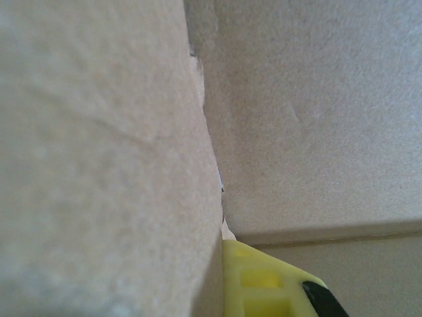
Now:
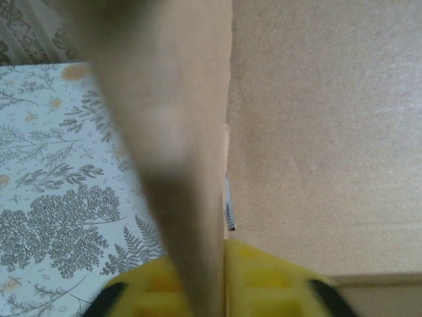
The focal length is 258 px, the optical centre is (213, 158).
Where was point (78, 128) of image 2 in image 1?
out of view
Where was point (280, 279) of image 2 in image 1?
on the gripper
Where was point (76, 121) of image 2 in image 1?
out of view
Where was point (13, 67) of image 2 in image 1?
out of view
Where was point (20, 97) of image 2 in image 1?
out of view
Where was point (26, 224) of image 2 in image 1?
out of view
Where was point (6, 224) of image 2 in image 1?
out of view
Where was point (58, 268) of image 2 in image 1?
out of view
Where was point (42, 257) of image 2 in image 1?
out of view
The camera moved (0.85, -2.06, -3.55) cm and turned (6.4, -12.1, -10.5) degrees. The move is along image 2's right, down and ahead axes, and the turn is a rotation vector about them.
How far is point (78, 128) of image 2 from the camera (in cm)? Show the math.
In image 1: out of view, so can't triangulate
Depth by eye: about 36.6 cm
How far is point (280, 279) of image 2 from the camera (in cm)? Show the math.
In image 1: it moves with the camera, so can't triangulate
Depth by eye: about 6.8 cm
